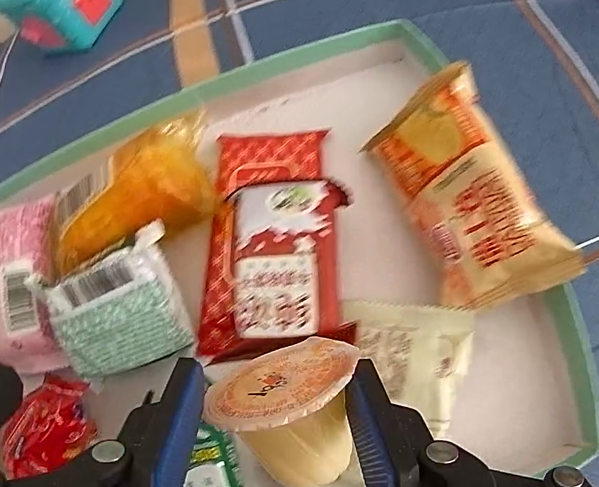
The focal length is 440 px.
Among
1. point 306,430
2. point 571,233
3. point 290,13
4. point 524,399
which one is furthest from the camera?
point 290,13

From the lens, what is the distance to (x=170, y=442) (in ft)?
0.272

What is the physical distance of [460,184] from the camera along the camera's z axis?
6.41 inches

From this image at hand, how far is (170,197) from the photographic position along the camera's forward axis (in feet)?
0.606

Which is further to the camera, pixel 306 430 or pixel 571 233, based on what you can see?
pixel 571 233

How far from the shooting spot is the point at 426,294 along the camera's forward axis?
0.607 feet

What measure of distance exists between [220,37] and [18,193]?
169mm

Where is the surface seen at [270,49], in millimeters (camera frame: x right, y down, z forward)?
(-17, -121, 252)

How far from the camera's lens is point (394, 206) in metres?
0.203

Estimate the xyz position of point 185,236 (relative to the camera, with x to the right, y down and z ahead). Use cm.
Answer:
(-5.8, -0.4, 21.9)

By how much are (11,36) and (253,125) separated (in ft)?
1.148

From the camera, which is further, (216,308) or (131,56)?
(131,56)

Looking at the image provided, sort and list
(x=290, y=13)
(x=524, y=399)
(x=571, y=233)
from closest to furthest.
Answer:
(x=524, y=399)
(x=571, y=233)
(x=290, y=13)

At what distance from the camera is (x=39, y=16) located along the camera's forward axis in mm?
260

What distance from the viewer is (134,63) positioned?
276 mm

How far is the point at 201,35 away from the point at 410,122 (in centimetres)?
16.8

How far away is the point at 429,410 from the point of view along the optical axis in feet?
0.479

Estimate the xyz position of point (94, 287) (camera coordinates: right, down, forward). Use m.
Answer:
(-0.085, 0.018, 0.167)

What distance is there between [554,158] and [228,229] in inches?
6.75

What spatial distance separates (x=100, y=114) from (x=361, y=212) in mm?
189

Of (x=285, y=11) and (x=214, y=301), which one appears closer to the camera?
(x=214, y=301)

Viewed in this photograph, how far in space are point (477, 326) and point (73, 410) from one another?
0.605 ft

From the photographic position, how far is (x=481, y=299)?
0.156m
